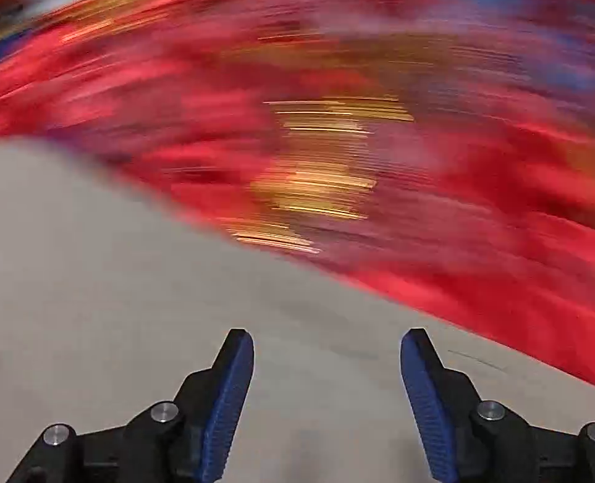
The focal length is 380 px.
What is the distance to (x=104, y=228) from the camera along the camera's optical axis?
255 millimetres

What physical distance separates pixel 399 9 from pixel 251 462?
1.517ft

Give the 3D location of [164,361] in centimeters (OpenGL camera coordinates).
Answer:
(-7.7, -6.8, -20.0)

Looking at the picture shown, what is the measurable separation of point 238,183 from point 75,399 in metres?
0.183

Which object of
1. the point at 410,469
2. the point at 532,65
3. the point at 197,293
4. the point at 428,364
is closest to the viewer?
the point at 428,364

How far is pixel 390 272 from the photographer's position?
0.219 meters

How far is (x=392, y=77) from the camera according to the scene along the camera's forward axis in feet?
1.012

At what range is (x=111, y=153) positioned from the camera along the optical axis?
300mm

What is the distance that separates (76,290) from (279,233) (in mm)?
146

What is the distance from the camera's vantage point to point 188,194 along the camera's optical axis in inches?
10.46

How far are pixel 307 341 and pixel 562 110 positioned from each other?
304mm

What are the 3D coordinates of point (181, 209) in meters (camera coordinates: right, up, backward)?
(-0.082, 0.022, -0.258)

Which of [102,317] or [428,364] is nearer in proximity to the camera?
[428,364]

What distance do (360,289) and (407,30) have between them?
30.1 centimetres

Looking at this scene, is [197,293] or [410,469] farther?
[197,293]

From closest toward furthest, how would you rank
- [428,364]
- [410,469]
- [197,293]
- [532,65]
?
[428,364] < [410,469] < [197,293] < [532,65]

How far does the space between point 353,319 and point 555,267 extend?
139 millimetres

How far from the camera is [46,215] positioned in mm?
269

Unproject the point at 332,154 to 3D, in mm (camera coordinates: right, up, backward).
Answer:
(25, 63, -270)

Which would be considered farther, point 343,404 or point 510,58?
point 510,58

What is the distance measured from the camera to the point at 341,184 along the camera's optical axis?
0.838 ft

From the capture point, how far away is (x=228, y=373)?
0.302 feet

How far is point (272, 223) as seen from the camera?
0.246 m
